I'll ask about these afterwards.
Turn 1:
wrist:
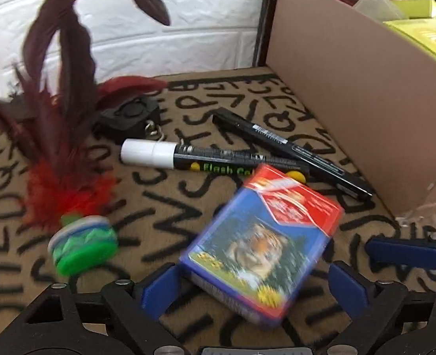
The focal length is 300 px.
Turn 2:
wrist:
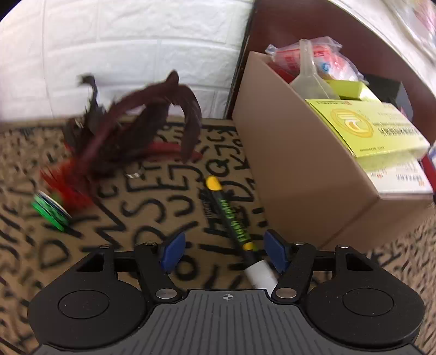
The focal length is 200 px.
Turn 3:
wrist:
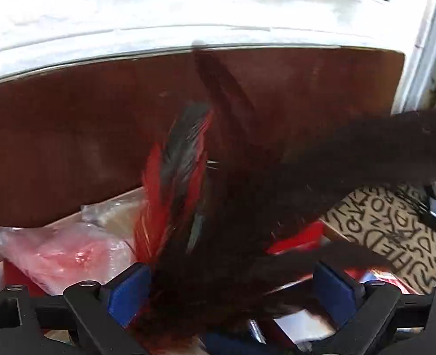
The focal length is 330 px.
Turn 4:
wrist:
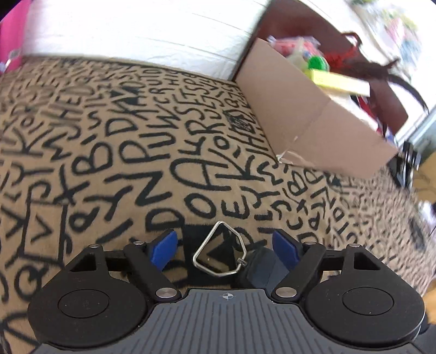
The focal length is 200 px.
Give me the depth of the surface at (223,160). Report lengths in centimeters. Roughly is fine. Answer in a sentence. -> The camera is 24 cm from the surface at (223,160).
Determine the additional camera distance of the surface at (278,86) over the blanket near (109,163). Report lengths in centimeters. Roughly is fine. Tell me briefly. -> About 12 cm further away.
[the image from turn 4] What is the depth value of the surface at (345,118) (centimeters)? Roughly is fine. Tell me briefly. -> 23 cm from the camera.
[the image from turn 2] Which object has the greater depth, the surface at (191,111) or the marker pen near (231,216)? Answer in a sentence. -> The more distant is the marker pen near (231,216).
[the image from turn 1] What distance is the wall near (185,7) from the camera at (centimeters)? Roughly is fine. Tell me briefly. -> About 29 cm.
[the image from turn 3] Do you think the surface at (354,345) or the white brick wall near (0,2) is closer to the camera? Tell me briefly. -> The surface at (354,345).
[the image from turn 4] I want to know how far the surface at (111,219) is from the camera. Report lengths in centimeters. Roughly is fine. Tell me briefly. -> Looks like 14 cm.
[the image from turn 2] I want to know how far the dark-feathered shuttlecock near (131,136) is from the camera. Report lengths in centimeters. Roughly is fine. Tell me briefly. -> Roughly 19 cm.
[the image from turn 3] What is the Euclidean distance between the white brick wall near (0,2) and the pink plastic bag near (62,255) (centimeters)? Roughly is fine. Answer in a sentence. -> That's roughly 17 cm.
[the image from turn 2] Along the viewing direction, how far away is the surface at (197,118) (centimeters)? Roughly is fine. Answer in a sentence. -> It's roughly 16 cm from the lens.
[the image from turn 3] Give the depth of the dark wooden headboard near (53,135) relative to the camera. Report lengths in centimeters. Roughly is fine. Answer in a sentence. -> It's roughly 23 cm from the lens.
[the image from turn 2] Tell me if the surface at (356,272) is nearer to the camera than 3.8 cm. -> no
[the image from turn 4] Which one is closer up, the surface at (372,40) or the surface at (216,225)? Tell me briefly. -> the surface at (216,225)
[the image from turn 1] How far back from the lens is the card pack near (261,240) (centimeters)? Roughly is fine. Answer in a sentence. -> I'd estimate 16 cm.
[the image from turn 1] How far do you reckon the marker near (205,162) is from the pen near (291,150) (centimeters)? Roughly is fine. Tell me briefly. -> Looks like 7 cm.
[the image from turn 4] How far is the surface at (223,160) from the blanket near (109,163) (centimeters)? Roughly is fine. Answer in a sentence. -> It's about 13 cm.
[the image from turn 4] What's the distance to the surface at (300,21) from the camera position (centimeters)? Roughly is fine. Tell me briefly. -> Approximately 32 cm.
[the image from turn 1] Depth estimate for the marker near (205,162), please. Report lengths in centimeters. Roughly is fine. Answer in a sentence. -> The depth is 21 cm.
